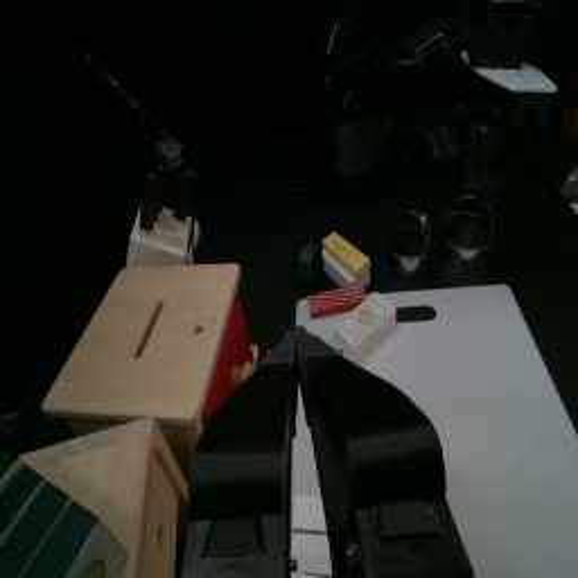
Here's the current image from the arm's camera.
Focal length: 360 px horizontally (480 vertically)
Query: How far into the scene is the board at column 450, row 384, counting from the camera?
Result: Looks like 380 millimeters.
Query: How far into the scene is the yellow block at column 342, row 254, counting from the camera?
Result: Looks like 477 millimeters.
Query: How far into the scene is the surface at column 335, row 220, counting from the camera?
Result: Looks like 591 millimeters.
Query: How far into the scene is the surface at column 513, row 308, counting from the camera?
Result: Looks like 425 millimeters.
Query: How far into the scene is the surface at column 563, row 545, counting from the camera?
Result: Looks like 283 millimeters.
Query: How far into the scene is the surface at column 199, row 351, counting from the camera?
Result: Looks like 315 millimeters.
